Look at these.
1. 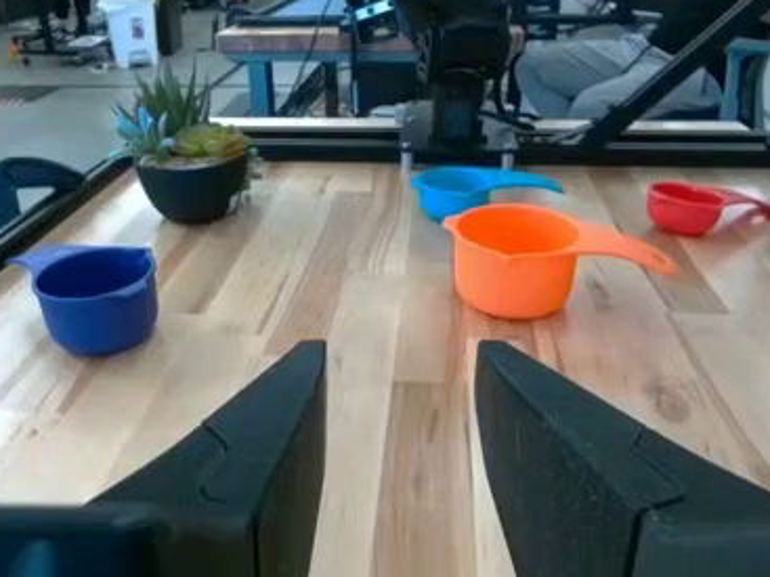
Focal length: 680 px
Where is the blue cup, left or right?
Left.
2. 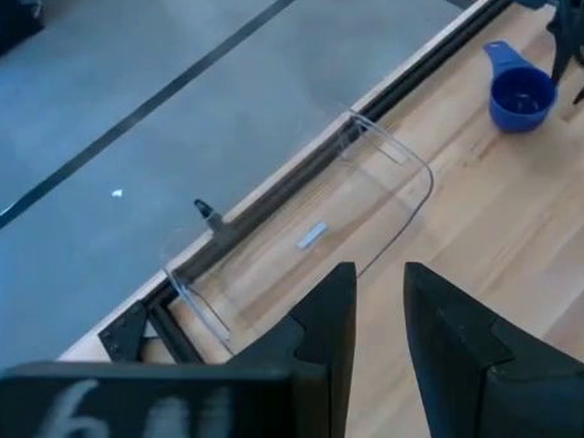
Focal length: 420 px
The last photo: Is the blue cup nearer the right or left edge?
Right.
